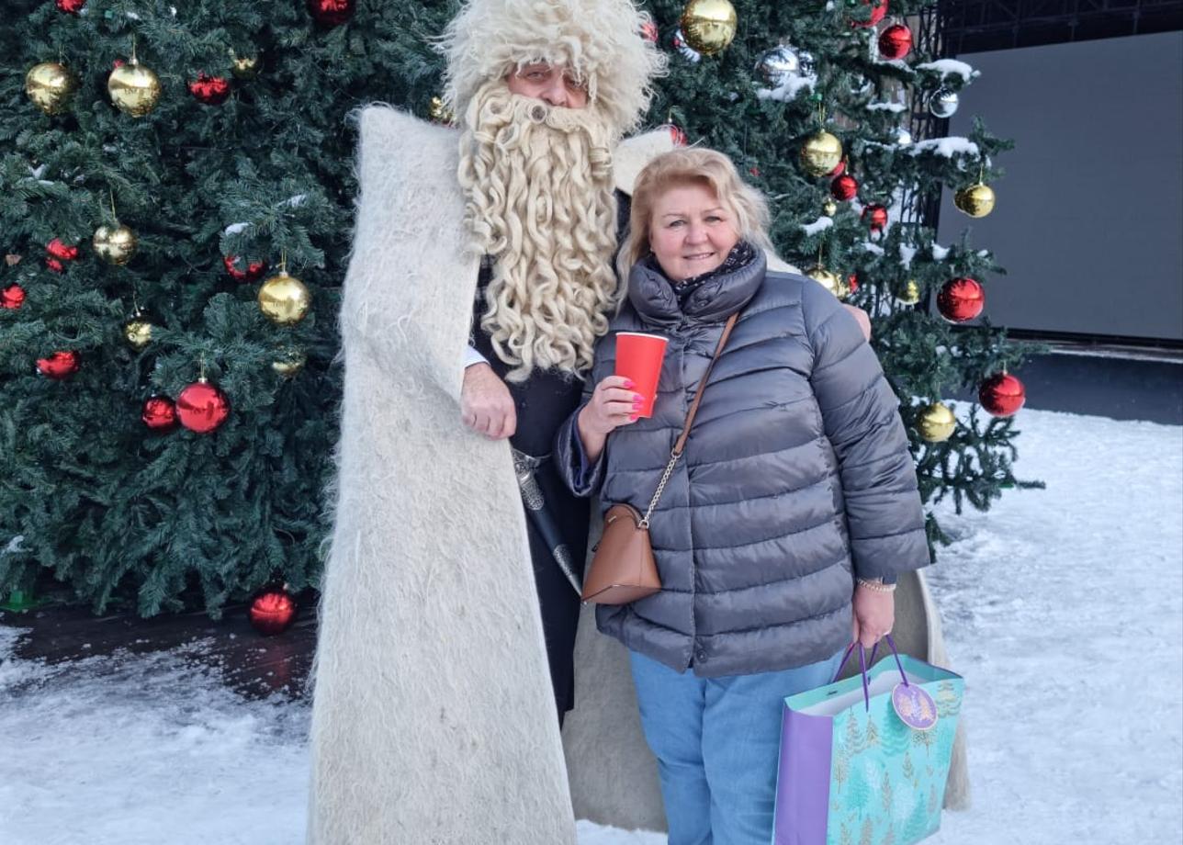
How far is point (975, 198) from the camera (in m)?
3.958
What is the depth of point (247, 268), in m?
3.428
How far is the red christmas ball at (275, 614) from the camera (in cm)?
383.0
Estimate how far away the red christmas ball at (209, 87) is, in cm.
327.1
